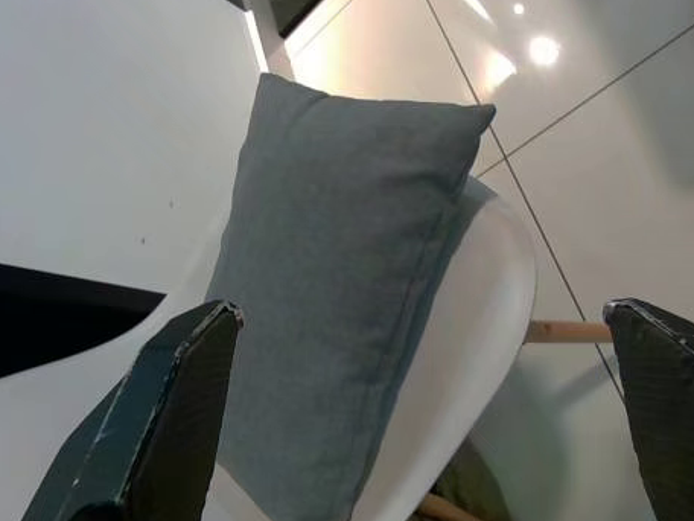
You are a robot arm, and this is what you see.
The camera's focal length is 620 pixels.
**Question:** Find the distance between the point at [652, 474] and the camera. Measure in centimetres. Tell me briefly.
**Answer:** Measured from the camera, the point at [652, 474] is 9.2 centimetres away.

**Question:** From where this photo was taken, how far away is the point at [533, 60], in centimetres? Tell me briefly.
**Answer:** The point at [533, 60] is at a depth of 99.9 centimetres.

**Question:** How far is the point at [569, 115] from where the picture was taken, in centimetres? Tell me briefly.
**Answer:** The distance from the camera to the point at [569, 115] is 94.5 centimetres.

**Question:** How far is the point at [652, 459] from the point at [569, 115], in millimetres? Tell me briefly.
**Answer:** The point at [652, 459] and the point at [569, 115] sit about 939 millimetres from each other.

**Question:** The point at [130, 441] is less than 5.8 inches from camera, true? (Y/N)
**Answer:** Y

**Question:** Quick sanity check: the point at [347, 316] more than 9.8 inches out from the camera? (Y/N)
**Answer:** Y

